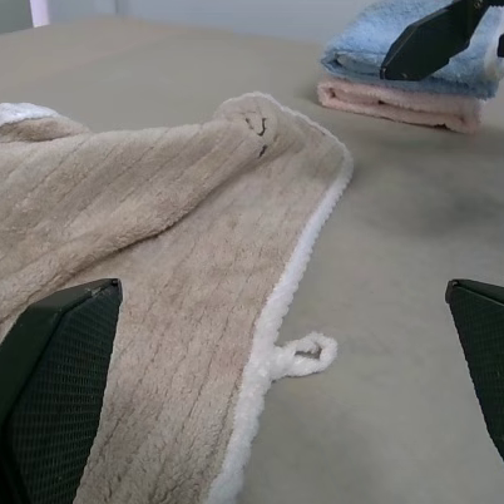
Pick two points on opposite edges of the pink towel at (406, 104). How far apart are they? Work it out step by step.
Actual size: about 15.3 cm
Opposite edges: (317, 90), (479, 117)
Size in pixels = sqrt((479 - 317)^2 + (117 - 90)^2) = 164 px
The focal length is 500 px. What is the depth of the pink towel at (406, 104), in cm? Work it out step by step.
Depth = focal length * actual size / size in pixels = 500 * 15.3 / 164 = 46.6 cm
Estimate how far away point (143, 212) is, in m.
0.26
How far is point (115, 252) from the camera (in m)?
0.25
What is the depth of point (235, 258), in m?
0.25
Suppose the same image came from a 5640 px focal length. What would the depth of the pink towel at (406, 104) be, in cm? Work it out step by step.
Depth = focal length * actual size / size in pixels = 5640 * 15.3 / 164 = 526.2 cm
